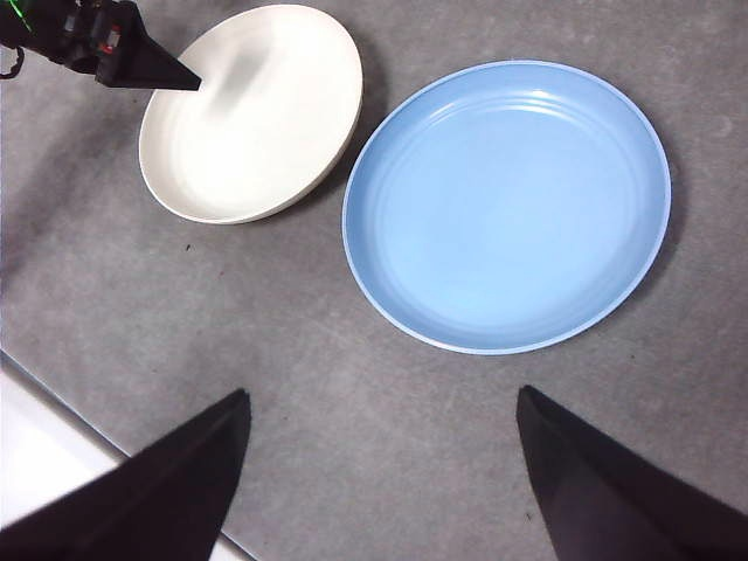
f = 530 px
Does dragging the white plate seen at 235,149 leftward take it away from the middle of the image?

yes

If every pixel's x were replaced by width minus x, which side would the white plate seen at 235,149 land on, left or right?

right

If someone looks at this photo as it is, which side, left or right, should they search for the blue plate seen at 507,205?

right

